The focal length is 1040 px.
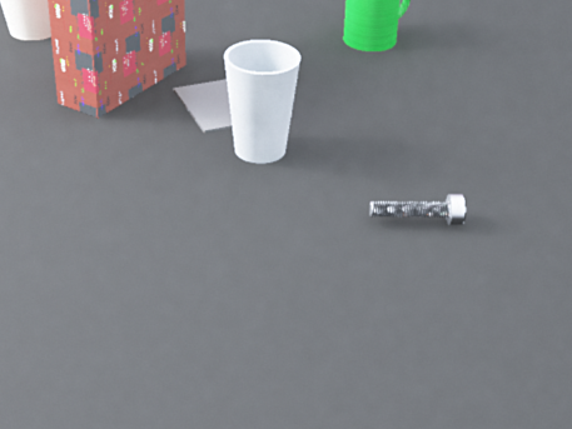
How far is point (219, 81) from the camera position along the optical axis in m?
1.263

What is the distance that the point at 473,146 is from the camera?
1.164m

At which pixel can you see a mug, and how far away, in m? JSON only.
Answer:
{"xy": [374, 6], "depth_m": 1.320}

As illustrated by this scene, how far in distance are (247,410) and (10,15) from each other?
0.726 metres

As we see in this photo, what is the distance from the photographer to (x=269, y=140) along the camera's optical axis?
43.43 inches

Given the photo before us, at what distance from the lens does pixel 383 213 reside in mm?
1026

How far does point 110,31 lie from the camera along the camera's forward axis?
1.154 meters

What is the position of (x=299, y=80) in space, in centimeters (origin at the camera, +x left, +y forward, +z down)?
(-1.7, 128.1, -16.5)

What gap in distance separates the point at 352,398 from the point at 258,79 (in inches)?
14.39

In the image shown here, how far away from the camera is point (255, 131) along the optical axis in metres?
1.094

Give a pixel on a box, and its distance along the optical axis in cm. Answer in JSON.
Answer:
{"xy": [115, 4], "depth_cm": 114.5}

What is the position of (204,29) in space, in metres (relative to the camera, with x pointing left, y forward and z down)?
(0.109, 1.393, -0.248)

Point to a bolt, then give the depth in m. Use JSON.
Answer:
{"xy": [423, 209], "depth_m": 1.026}

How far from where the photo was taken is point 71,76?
117.7 cm

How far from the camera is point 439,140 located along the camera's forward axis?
1.173 m
